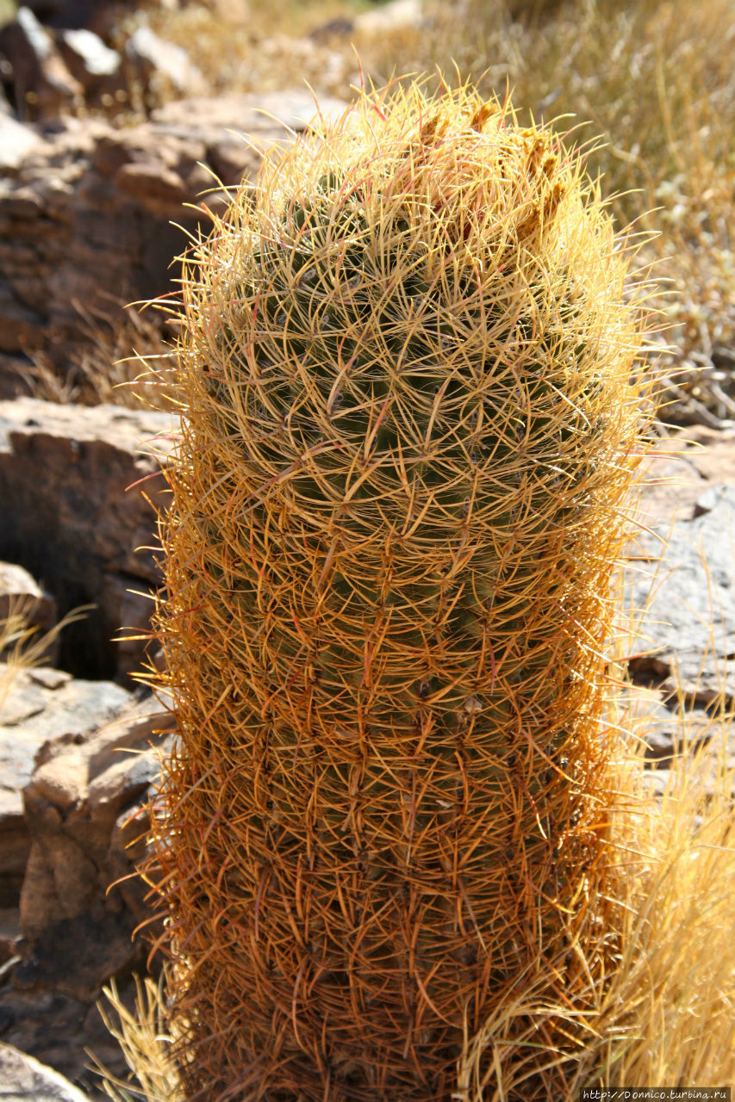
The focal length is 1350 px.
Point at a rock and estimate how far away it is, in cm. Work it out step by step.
Location: (89, 830)
Edges: (46, 984), (126, 708)
Size in pixels = sqrt((126 - 46)**2 + (984 - 708)**2) = 287 px
True size ~ 24.0 cm
Distance = focal length * true size / size in pixels = 1350 * 24.0 / 287 = 112.9 cm
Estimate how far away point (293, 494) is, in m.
0.826
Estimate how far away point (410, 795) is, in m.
0.862
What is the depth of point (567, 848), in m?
0.918
